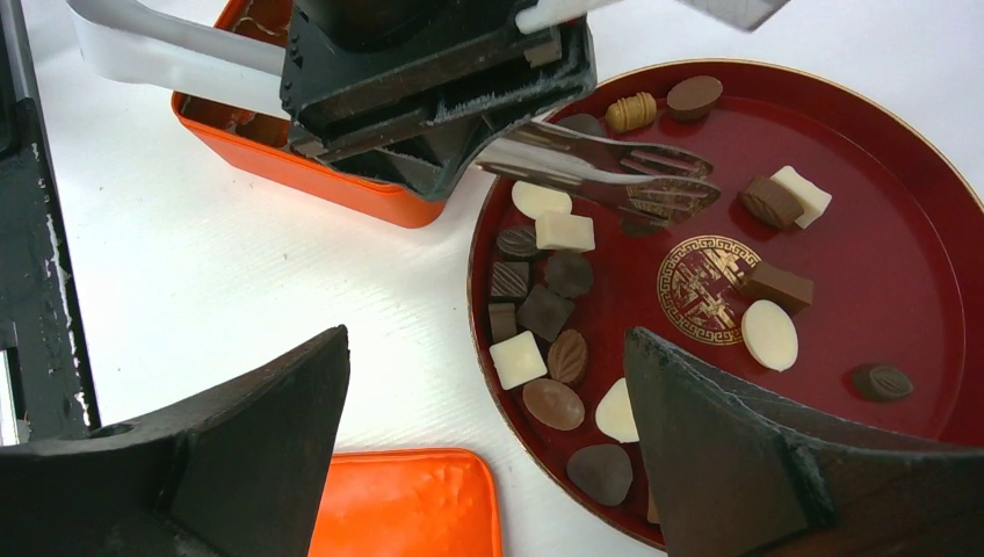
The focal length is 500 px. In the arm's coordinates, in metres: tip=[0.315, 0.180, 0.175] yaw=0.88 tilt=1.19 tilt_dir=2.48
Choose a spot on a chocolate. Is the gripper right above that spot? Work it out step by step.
Chocolate: at (520, 359)
Spot straight below the gripper: (506, 384)
Error right in the picture ≈ 0.009 m
Error up in the picture ≈ 0.014 m
Picture right, in the arm's axes = (cos(yaw), sin(yaw)) = (cos(0.88), sin(0.88)) = (0.637, 0.771)
Picture up, in the arm's axes = (-sin(yaw), cos(yaw)) = (-0.771, 0.637)
Move = error right * picture right + error up * picture up = 0.009 * (0.637, 0.771) + 0.014 * (-0.771, 0.637) = (-0.005, 0.016) m
New position = tip + move = (0.315, 0.180) + (-0.005, 0.016) = (0.310, 0.196) m
Distance to move = sqrt((-0.005)^2 + 0.016^2) = 0.017 m
Lined up (within 0.02 m)? 0.017 < 0.02, so yes
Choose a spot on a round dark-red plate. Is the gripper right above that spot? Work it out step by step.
Round dark-red plate: at (905, 267)
Spot straight below the gripper: (506, 384)
Error right in the picture ≈ 0.243 m
Error up in the picture ≈ 0.069 m
Picture right, in the arm's axes = (cos(yaw), sin(yaw)) = (cos(0.88), sin(0.88)) = (0.637, 0.771)
Picture up, in the arm's axes = (-sin(yaw), cos(yaw)) = (-0.771, 0.637)
Move = error right * picture right + error up * picture up = 0.243 * (0.637, 0.771) + 0.069 * (-0.771, 0.637) = (0.102, 0.231) m
New position = tip + move = (0.315, 0.180) + (0.102, 0.231) = (0.417, 0.411) m
Distance to move = sqrt(0.102^2 + 0.231^2) = 0.253 m
Lined up (within 0.02 m)? 0.253 >= 0.02, so no
